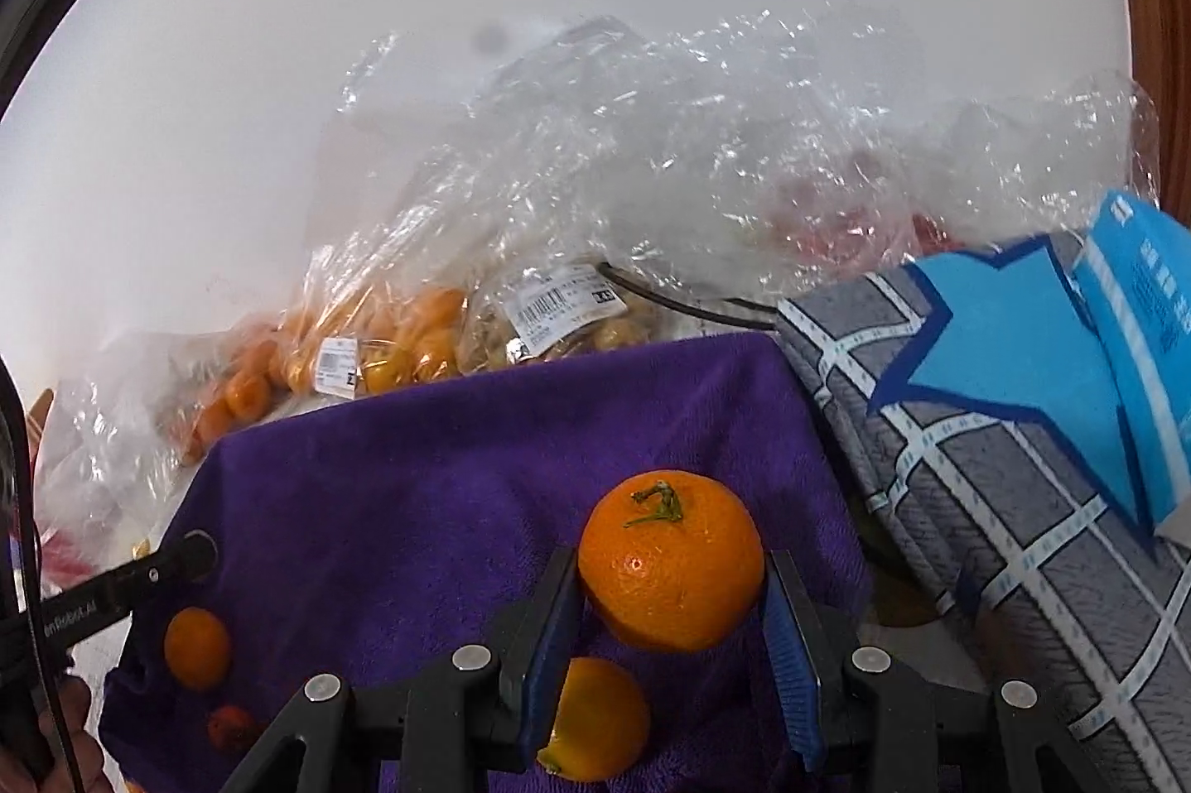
Q: Width of the big orange @ column 668, row 547 please. No need to be exact.
A: 0.04 metres
Q: Checking: how far is the big orange @ column 668, row 547 from my camera right now? No need to be exact.
A: 0.10 metres
